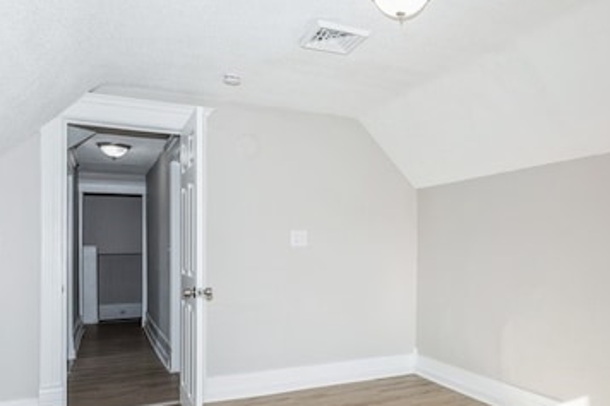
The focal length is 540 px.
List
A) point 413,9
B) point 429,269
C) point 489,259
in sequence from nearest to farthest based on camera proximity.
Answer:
point 413,9
point 489,259
point 429,269

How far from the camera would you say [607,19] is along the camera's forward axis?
2429mm

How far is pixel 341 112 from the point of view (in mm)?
4685

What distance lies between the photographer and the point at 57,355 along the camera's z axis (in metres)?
3.85

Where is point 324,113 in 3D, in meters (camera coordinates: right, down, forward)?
(0.19, -0.75, 4.74)

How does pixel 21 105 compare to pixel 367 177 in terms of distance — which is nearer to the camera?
pixel 21 105

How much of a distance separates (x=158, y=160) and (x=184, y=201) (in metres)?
3.02

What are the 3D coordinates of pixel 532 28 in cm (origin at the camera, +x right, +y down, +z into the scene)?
(117, -89, 273)

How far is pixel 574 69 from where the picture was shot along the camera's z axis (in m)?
2.79

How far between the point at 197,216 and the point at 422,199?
7.77 feet

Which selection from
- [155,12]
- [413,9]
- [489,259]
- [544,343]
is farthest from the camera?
[489,259]

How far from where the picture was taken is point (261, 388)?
4.33 metres

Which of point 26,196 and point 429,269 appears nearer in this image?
point 26,196

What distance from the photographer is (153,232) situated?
7431 millimetres

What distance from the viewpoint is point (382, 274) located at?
490 cm

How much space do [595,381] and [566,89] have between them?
69.7 inches

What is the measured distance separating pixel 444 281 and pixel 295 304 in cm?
133

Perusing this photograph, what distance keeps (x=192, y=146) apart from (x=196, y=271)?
0.84m

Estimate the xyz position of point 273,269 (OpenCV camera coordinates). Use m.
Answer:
(-0.25, 0.57, 4.52)

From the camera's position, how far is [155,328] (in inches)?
271

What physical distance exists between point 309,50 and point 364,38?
371mm

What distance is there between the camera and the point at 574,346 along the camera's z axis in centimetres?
320

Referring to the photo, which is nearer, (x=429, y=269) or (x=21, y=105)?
(x=21, y=105)
